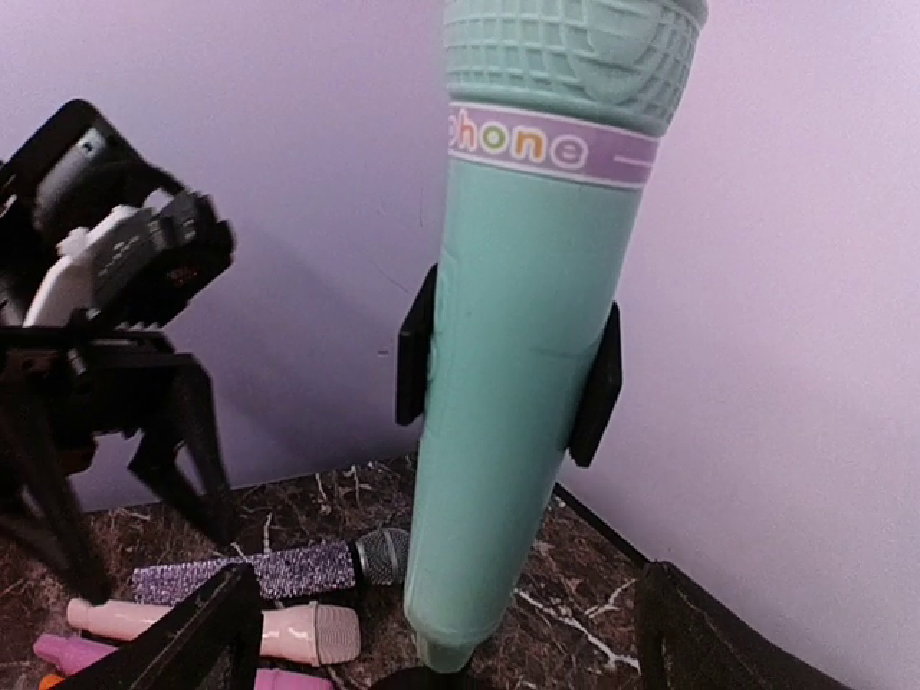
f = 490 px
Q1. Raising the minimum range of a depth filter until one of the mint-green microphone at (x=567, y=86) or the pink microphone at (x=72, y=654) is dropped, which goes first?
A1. The mint-green microphone

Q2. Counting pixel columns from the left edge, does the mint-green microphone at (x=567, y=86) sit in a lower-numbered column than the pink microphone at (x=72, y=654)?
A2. No

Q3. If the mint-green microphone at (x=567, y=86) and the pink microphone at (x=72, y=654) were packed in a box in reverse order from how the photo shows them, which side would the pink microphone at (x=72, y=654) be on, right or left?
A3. Right

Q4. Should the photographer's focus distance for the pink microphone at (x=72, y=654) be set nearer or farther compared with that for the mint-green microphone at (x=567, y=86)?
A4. Farther

